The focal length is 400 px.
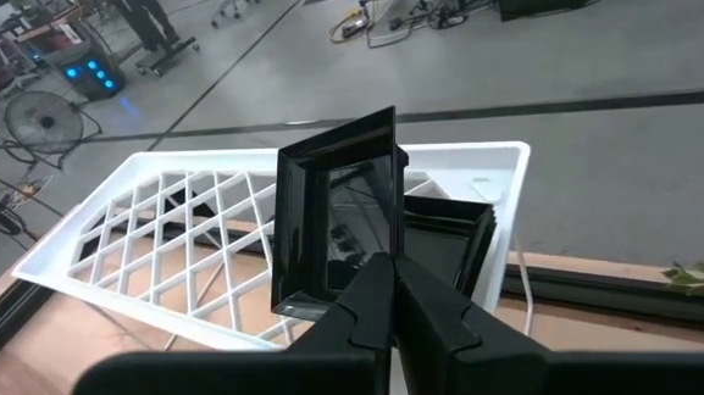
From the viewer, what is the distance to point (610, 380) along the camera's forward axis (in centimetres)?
3.5

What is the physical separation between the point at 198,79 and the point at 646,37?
332.2 centimetres

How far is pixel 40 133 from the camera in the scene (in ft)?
11.55

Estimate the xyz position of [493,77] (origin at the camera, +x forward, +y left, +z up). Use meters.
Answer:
(2.013, -0.718, 0.609)

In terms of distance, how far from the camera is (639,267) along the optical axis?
287 mm

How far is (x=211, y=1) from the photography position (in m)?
5.14

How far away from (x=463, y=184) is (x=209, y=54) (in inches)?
172.15

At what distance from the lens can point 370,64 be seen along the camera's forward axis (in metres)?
2.62

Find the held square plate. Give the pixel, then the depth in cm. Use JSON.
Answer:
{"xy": [338, 224], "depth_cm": 14.3}

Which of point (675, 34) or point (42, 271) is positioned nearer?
point (42, 271)

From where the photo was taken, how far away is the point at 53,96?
357.5 centimetres

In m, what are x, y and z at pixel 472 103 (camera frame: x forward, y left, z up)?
(1.929, -0.586, 0.459)

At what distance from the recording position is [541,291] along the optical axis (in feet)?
0.94

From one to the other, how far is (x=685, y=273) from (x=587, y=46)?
2.14 meters

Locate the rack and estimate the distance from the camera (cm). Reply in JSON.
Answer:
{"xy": [195, 235], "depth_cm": 26.8}

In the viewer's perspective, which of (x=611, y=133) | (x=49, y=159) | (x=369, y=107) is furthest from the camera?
(x=49, y=159)

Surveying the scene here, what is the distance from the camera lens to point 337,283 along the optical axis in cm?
13.6

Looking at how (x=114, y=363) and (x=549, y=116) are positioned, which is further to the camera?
(x=549, y=116)

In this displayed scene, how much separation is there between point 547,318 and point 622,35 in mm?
2127
